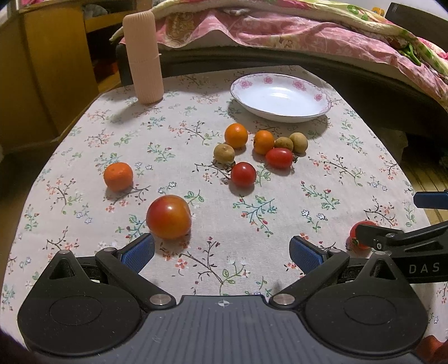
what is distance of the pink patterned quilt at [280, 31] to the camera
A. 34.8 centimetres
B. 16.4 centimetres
A

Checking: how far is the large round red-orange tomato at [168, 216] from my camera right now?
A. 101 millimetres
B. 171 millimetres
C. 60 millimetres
B

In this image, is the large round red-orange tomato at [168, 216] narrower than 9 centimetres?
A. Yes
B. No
A

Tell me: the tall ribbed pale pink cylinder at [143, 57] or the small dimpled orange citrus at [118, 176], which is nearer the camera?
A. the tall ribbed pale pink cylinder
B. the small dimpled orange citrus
B

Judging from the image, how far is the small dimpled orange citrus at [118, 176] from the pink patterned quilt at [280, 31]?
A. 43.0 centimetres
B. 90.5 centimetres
A

